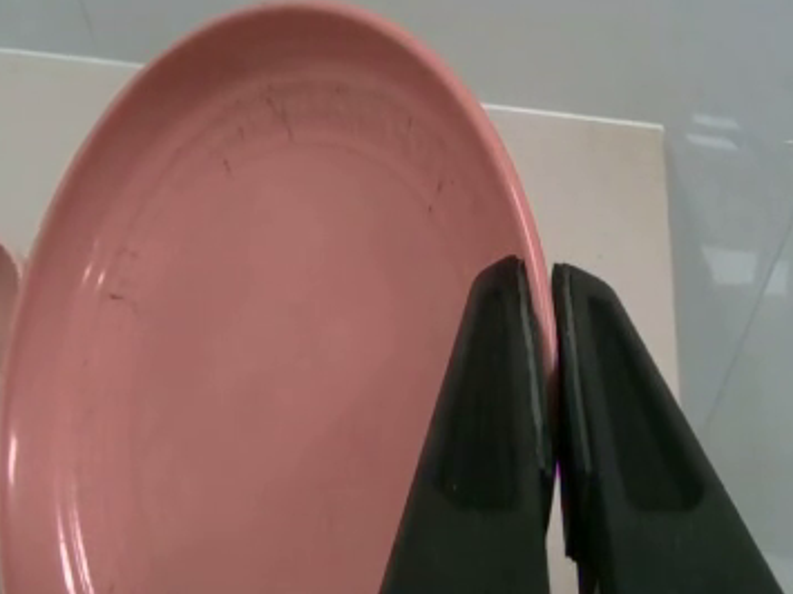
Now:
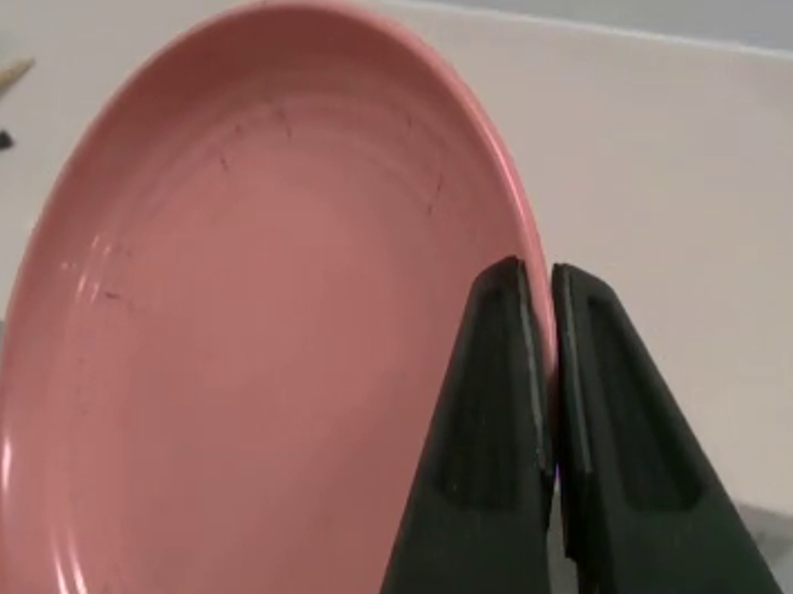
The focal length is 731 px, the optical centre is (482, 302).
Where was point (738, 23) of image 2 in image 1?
[565, 89]
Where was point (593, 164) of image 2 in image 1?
hidden
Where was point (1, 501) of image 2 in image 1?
moved
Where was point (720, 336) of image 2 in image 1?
hidden
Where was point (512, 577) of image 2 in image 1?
on the gripper
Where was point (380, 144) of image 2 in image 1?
moved
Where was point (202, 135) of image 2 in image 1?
moved
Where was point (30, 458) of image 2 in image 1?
moved
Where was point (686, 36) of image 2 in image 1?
[515, 101]
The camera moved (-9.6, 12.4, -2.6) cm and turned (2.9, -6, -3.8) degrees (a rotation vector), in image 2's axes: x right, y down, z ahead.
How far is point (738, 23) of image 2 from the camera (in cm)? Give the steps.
Match in image 1: (565, 89)
Lens distortion: small
Corrected for the turn = (565, 89) rotated by (-2.9, 6, 3.8) degrees = (655, 134)
Parallax in y = 134 - 23 = 111 px
Pixels from centre = 134 - 302 = -168 px
Depth = (focal length * move down - pixels from centre * move ahead) / parallax = (731 * 12.4 - (-168) * (-2.6)) / 111 = (9064.4 - 436.8) / 111 = 8627.6 / 111 = 77.7 cm
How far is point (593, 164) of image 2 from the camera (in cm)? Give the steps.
Match in image 1: hidden, so can't triangulate
Estimated depth: about 63.7 cm
